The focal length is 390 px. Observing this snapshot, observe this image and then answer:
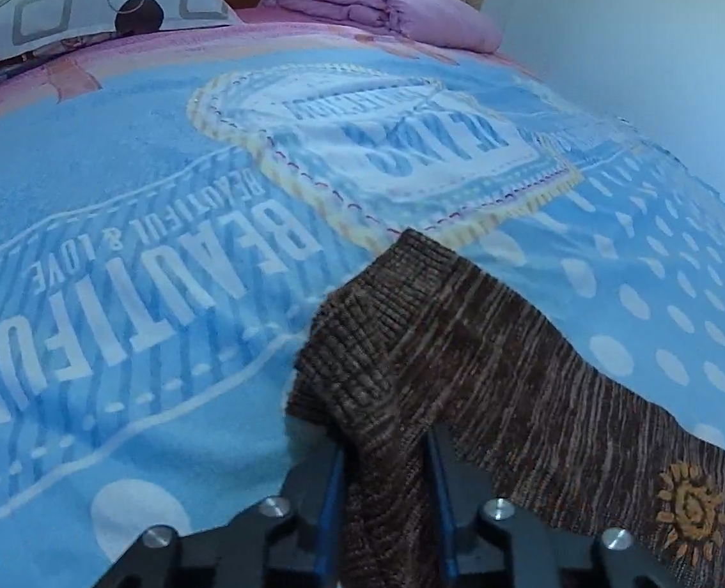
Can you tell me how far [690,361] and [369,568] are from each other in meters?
0.25

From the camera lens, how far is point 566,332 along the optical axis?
0.18m

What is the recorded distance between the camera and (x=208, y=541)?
0.06 m

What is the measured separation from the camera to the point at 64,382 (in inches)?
3.91

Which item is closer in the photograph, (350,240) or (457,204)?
(350,240)

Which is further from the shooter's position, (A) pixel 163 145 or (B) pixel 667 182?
(B) pixel 667 182

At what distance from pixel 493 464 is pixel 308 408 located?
0.211ft

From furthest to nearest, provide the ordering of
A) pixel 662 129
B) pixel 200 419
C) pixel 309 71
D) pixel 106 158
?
1. pixel 662 129
2. pixel 309 71
3. pixel 106 158
4. pixel 200 419

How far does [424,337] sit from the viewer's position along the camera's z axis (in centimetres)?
14.3

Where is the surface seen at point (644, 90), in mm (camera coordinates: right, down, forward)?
(1332, -1050, 1353)

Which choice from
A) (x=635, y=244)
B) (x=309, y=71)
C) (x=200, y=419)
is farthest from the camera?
(x=309, y=71)

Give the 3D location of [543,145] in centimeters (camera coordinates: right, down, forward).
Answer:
(18.8, -16.3, 36.4)

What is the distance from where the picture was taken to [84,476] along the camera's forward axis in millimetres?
83

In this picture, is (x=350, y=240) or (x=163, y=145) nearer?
(x=350, y=240)

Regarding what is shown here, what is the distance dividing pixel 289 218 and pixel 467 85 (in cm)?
42.4

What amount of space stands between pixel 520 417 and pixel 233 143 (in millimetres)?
215

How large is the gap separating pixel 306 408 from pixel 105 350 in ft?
0.24

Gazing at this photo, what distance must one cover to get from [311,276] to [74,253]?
0.352 feet

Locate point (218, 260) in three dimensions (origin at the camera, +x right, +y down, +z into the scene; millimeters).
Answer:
(-58, -14, 151)

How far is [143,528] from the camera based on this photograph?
0.260 ft

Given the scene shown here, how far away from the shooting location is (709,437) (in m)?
0.15

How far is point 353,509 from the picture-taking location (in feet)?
0.31

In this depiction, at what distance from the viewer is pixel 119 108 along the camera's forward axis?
239mm
